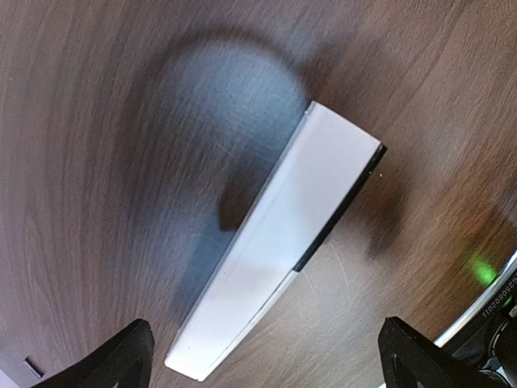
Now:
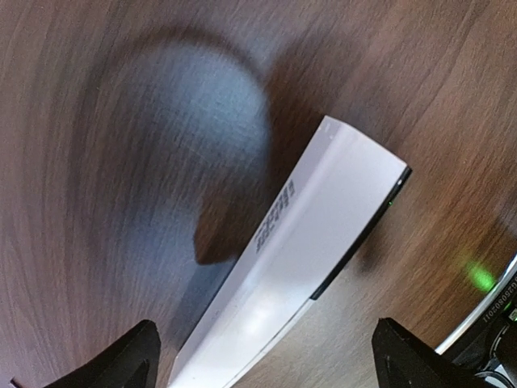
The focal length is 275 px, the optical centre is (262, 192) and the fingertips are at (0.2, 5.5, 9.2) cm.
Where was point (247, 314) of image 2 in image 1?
[235, 282]
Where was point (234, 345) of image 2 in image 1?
[224, 314]
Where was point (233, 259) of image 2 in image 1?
[231, 235]
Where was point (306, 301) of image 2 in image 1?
[289, 273]
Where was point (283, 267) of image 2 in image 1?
[267, 236]
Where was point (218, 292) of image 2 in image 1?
[216, 266]
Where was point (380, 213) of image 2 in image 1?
[357, 188]
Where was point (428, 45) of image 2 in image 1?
[414, 34]
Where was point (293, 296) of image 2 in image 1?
[277, 266]
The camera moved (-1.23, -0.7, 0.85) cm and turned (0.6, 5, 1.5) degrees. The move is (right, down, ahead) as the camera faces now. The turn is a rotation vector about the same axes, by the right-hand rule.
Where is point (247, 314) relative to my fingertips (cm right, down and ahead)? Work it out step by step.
In image 1: (235, 282)
Lens distortion: small
Corrected for the turn = (235, 282) rotated by (-0.6, -5, -1.5) degrees = (213, 287)
Disparity in x = 213 - 247 = -34 px
Pixels from centre = 213 - 262 = -49 px
Depth = (focal length * move right - pixels from centre * move ahead) / disparity = (275 * (-1.23) - (-49) * 0.85) / (-34) = (-338.25 - (-41.65)) / (-34) = -296.6 / (-34) = 8.7 cm
Right of the camera ~ -0.5 cm
Down from the camera ~ 4.1 cm
From the fingertips = (right, down, depth) - fingertips = (-0.5, 4.1, 8.7) - (0.2, 5.5, 9.2) = (-0.7, -1.4, -0.5) cm
Between the fingers? maybe
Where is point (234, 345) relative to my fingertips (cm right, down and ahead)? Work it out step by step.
In image 1: (224, 314)
Lens distortion: noticeable, but triangulation still works here
Corrected for the turn = (224, 314) rotated by (-0.6, -5, -1.5) degrees = (202, 321)
Disparity in x = 202 - 234 = -32 px
Pixels from centre = 202 - 262 = -60 px
Depth = (focal length * move right - pixels from centre * move ahead) / disparity = (275 * (-1.23) - (-60) * 0.85) / (-32) = (-338.25 - (-51)) / (-32) = -287.25 / (-32) = 9.0 cm
Right of the camera ~ -1.0 cm
Down from the camera ~ 5.6 cm
From the fingertips = (right, down, depth) - fingertips = (-1.0, 5.6, 9.0) - (0.2, 5.5, 9.2) = (-1.2, 0.1, -0.2) cm
Between the fingers? yes
